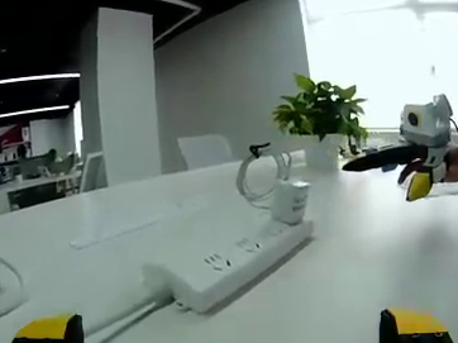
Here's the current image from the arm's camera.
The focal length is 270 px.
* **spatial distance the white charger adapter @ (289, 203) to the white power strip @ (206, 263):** 13cm
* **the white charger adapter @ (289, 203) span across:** 4cm
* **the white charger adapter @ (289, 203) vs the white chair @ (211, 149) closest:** the white charger adapter
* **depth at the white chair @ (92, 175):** 169cm
